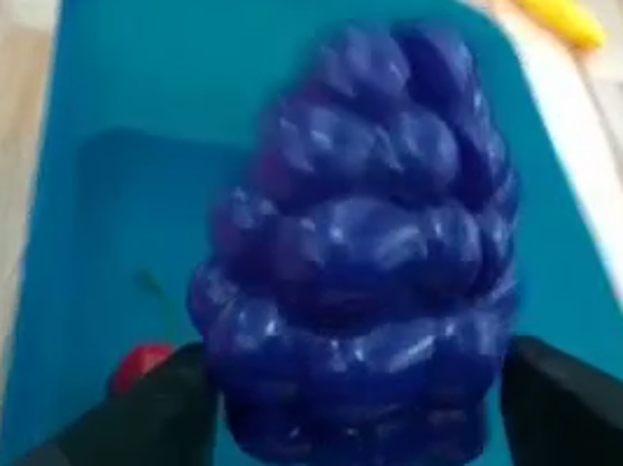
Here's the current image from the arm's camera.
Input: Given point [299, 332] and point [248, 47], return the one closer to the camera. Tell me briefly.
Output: I'd say point [299, 332].
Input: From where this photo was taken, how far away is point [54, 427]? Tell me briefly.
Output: Somewhere near 17.7 centimeters.
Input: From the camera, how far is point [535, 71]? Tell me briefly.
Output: Close to 36.3 centimeters.
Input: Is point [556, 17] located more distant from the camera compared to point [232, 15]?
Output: Yes.
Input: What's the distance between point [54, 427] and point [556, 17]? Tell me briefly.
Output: About 32.3 centimeters.
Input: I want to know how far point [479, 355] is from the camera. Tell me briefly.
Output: I'd estimate 9.8 centimeters.
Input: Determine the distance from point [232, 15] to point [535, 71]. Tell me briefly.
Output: The distance is about 19.3 centimeters.
